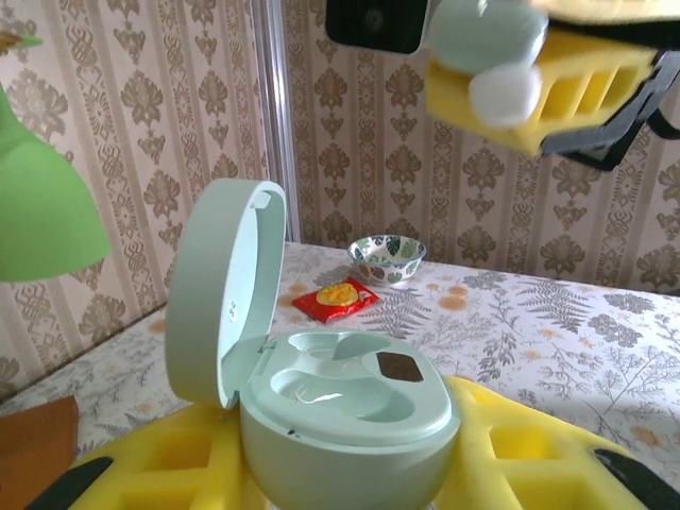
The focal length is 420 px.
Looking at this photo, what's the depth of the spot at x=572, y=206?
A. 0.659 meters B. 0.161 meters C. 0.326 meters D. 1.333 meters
A
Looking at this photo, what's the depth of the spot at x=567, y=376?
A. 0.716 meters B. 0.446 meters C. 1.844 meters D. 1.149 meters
B
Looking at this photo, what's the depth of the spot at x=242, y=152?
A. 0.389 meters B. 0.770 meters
B
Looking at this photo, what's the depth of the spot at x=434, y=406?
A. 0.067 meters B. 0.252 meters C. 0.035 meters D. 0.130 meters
A
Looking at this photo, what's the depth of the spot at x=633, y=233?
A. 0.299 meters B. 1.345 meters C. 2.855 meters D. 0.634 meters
D
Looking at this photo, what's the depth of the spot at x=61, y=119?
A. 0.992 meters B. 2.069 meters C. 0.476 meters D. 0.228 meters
C
